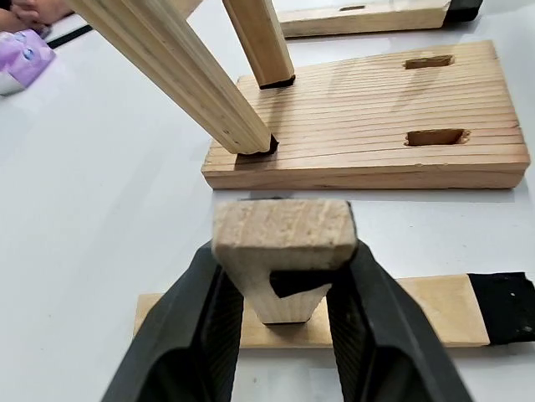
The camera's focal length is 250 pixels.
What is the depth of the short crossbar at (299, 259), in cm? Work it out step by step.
Real size ~ 3.1 cm
Edge pixels: (219, 263), (350, 258)
Apparent size = sqrt((350 - 219)**2 + (263 - 258)**2) = 131 px
Depth = focal length * real size / apparent size = 250 * 3.1 / 131 = 5.9 cm
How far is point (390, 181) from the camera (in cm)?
18.4
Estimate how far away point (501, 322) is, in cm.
12.6
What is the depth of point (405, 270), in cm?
15.8
